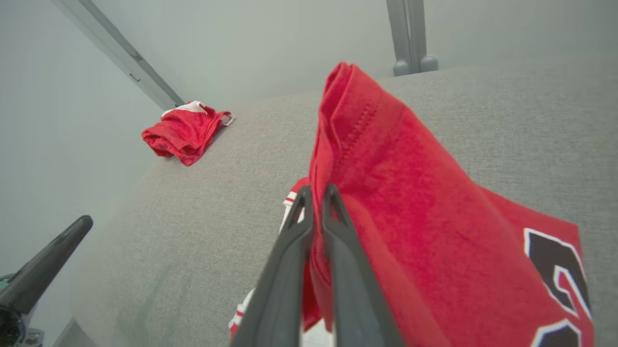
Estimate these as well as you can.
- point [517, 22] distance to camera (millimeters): 467
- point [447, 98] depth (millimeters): 294
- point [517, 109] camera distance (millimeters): 245
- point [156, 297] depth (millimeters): 298
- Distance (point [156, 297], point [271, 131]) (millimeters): 284
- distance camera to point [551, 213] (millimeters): 176
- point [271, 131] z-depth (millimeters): 404
